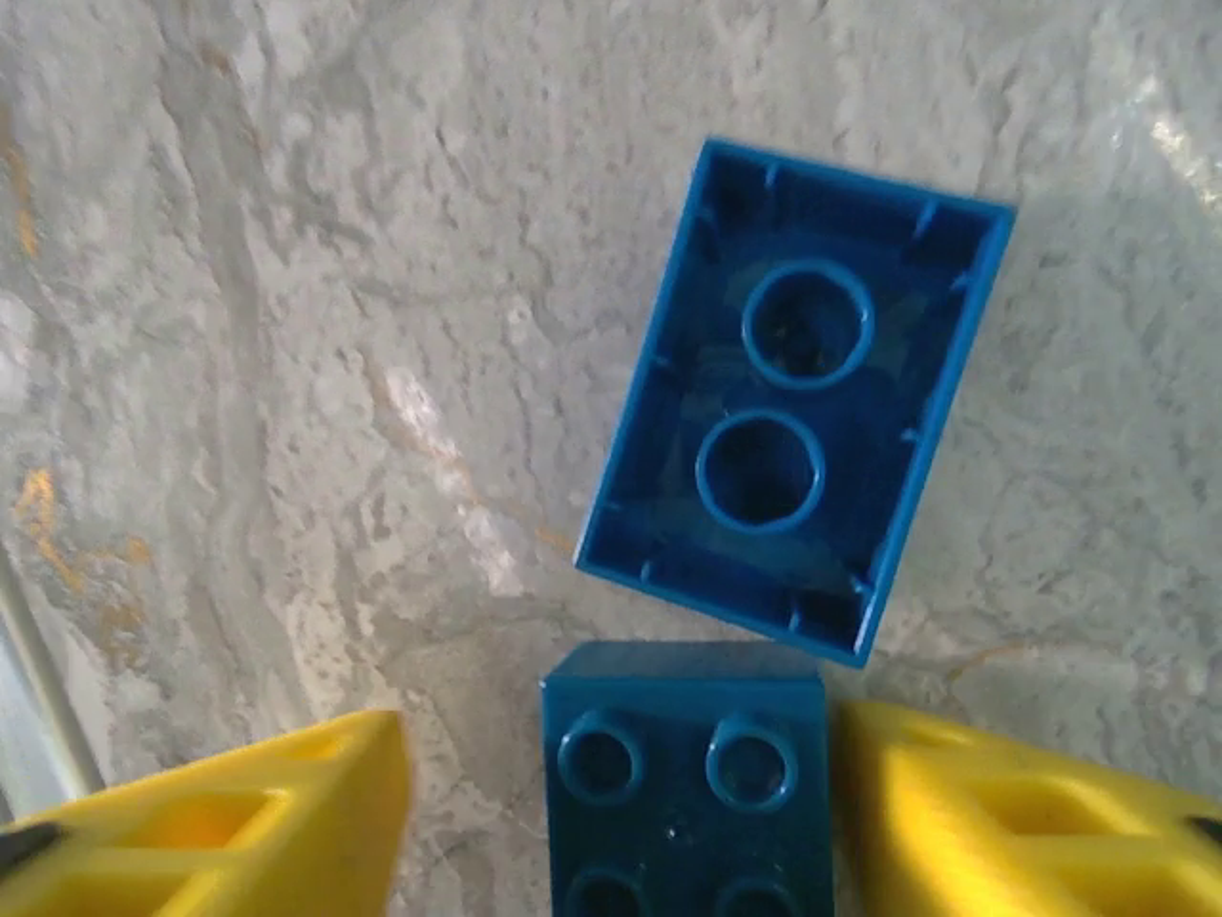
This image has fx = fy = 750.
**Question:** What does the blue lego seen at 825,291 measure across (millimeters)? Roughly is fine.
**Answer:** 31 mm

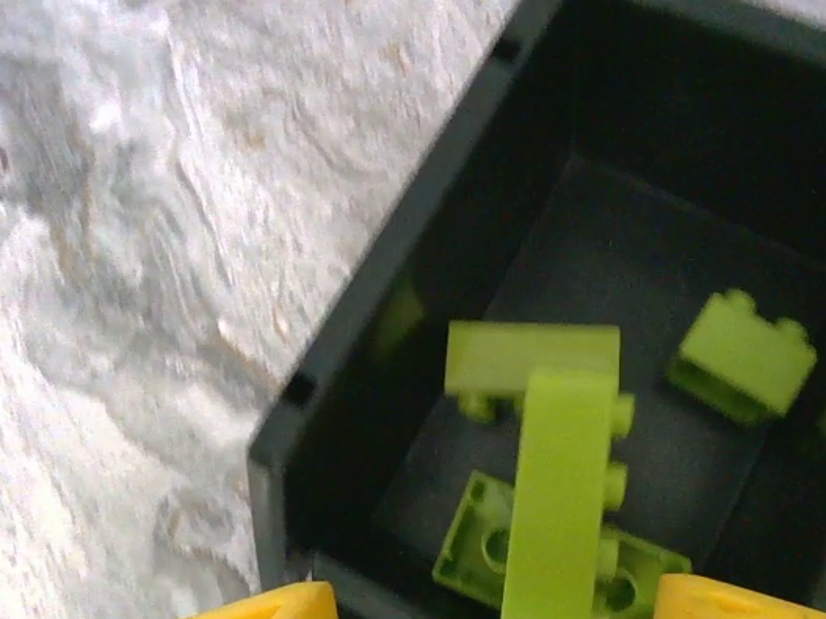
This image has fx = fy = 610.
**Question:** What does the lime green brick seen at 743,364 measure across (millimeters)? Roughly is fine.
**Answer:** 32 mm

